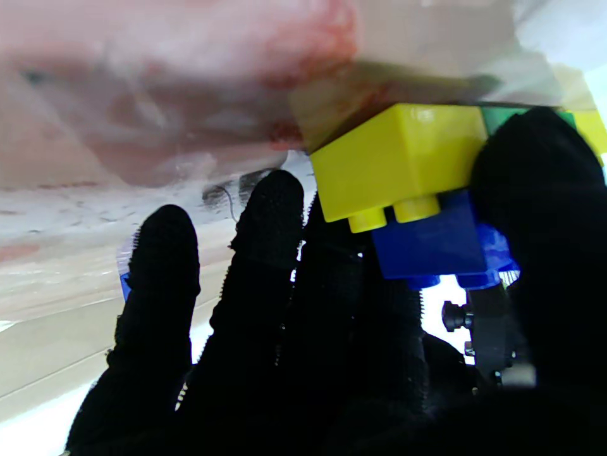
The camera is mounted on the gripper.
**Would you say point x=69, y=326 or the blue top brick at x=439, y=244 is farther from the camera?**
Point x=69, y=326.

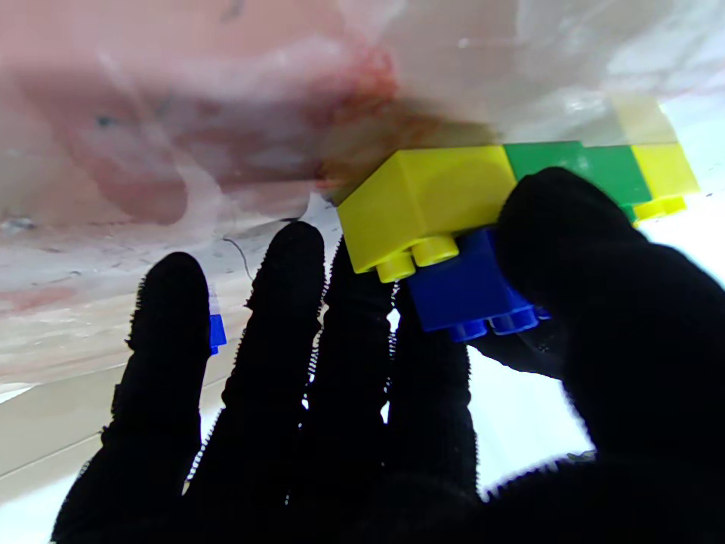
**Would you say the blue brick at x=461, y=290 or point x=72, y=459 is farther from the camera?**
Point x=72, y=459.

